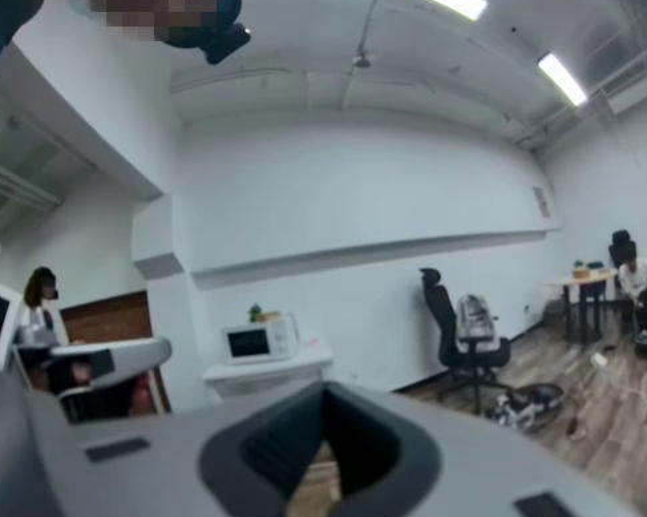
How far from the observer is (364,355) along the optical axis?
1.659 meters

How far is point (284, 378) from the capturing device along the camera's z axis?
1522 mm

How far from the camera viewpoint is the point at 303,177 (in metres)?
1.766

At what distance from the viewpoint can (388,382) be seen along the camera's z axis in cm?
163.7

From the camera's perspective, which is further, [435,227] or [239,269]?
[435,227]

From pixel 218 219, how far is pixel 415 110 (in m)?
2.604

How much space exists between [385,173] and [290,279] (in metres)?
1.391

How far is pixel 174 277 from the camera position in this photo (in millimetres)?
1410

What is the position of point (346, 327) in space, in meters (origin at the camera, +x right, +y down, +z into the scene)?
(0.202, 0.610, 1.687)

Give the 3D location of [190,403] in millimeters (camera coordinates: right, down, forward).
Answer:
(-1111, 1155, 1205)

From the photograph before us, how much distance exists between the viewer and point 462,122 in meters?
2.286

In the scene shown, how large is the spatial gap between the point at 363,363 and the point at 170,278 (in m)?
1.830

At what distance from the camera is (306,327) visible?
1.638m

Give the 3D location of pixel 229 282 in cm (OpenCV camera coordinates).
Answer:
(-81.9, 19.4, 163.0)

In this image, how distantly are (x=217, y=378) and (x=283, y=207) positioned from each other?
4.460 ft

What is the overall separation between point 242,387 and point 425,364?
178.9 cm

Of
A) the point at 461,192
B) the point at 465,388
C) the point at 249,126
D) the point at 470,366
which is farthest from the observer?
the point at 461,192

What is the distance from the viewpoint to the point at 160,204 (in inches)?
53.87

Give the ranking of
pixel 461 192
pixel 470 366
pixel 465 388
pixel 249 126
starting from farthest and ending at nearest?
pixel 461 192, pixel 249 126, pixel 465 388, pixel 470 366

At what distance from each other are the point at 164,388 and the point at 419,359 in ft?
8.317

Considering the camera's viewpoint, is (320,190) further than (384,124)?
No

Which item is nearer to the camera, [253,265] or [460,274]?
[253,265]

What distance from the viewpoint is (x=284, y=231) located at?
64.47 inches
